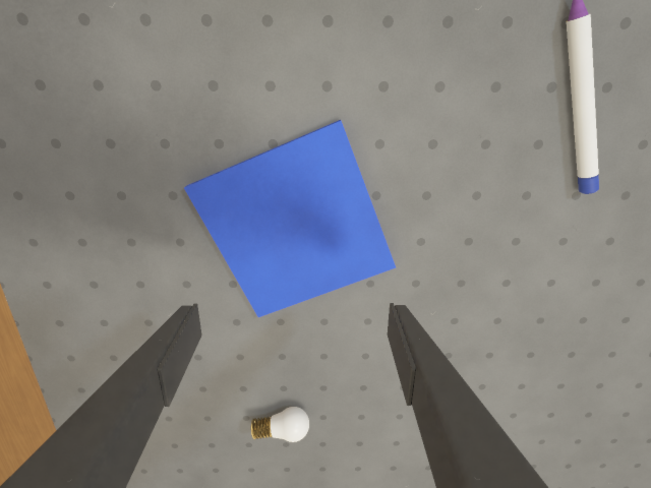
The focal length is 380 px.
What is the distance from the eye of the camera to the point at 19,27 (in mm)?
177

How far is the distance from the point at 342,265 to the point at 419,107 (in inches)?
3.78

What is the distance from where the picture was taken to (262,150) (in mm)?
204

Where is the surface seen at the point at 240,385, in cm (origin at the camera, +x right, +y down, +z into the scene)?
(-6.0, 10.0, 27.0)

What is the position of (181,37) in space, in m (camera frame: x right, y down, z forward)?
(-0.068, -0.098, 0.181)

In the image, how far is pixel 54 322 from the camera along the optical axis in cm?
24.4

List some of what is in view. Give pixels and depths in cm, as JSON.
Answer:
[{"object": "pen", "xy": [583, 97], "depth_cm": 19.0}, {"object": "tile", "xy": [294, 221], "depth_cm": 21.5}, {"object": "bulb", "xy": [282, 425], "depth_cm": 26.2}]

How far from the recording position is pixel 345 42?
7.26 inches

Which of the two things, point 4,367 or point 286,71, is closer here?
point 286,71

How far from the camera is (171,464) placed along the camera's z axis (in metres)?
0.300

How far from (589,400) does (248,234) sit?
0.273 m

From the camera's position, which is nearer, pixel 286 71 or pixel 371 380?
pixel 286 71

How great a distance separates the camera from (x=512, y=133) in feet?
0.671

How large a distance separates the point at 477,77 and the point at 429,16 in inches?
1.48

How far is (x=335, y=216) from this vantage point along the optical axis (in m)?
0.215

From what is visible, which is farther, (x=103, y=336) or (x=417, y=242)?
(x=103, y=336)

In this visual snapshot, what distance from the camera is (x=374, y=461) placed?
0.305 m

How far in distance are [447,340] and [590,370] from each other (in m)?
0.108
